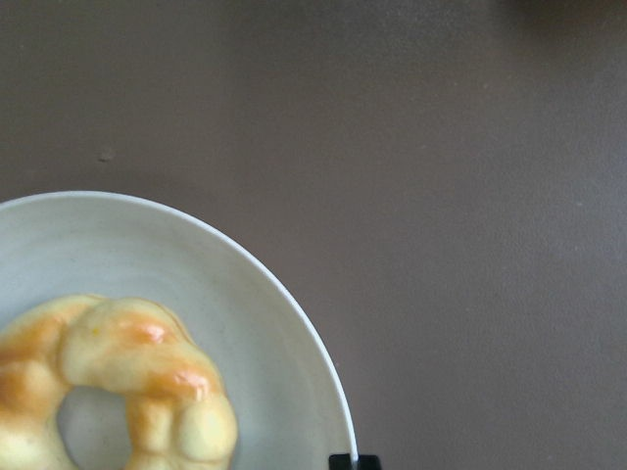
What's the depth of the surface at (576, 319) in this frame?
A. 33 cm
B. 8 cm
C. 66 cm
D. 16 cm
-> D
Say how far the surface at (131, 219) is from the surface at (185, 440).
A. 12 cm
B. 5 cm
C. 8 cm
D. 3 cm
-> C
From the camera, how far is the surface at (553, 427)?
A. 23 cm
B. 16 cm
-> B
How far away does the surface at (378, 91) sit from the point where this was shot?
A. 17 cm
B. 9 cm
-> A
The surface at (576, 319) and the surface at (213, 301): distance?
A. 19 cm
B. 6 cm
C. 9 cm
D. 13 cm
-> D
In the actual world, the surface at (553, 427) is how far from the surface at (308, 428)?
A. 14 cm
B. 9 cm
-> B
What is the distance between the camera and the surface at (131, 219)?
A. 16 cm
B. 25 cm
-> A
